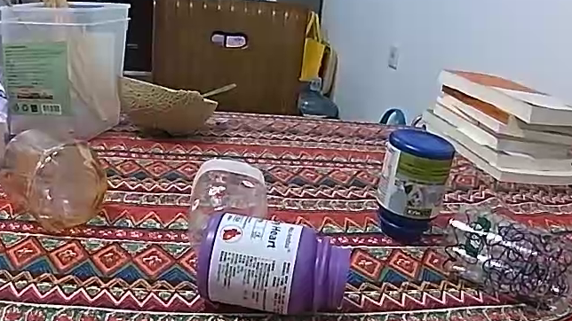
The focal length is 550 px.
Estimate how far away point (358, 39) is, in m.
2.554
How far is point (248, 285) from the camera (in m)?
0.352
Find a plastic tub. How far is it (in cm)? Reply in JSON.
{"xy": [60, 53], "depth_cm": 66.1}
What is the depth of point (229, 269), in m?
0.352
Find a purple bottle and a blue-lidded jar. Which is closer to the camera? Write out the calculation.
Purple bottle: at (268, 266), depth ≈ 34.8 cm
Blue-lidded jar: at (416, 158), depth ≈ 45.5 cm
Depths: 34.8 < 45.5
Answer: purple bottle
